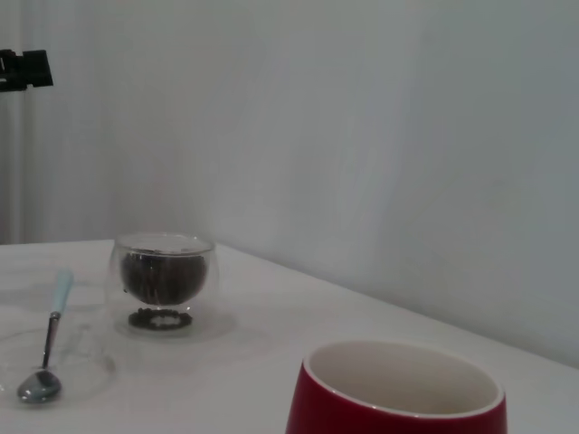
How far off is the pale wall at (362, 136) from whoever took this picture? approx. 25.1 inches
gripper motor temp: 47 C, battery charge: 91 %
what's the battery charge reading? 91 %
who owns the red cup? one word Unknown
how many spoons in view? Just one
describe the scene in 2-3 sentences A white tabletop sits against pale walls, with a red cup with a pale interior close to the camera at the bottom. Further back is a clear rounded glass holding something dark, and to the left a spoon with a light blue handle rests in a clear dish. A black part pokes in at the upper left edge.
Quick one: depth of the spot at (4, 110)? approx. 56.6 inches
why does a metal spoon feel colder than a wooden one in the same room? Metal conducts heat away from your hand faster than wood does.
